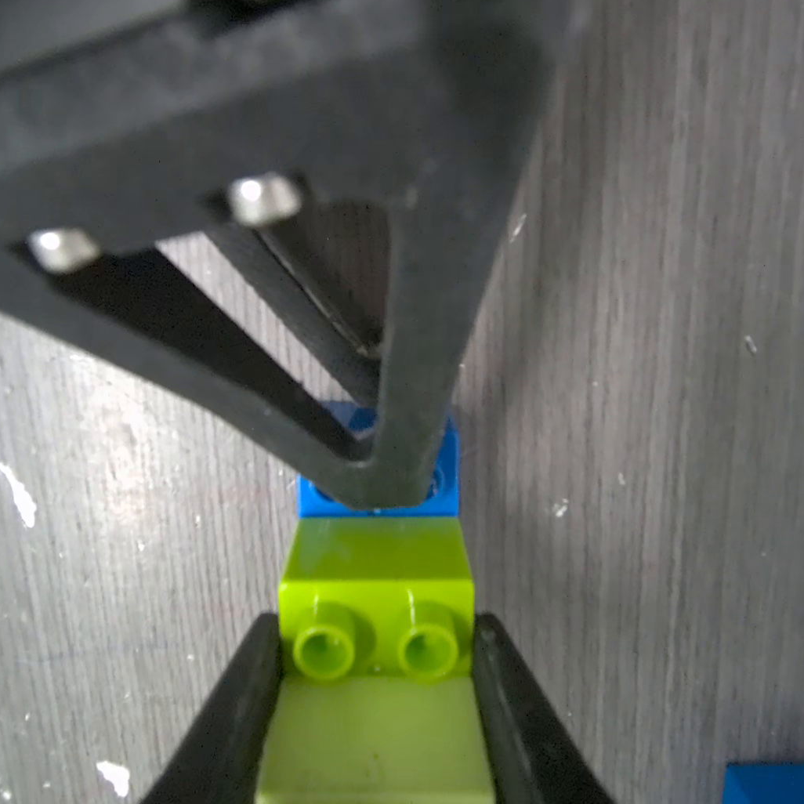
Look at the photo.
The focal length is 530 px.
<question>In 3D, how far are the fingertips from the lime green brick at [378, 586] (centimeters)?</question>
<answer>1.5 centimeters</answer>
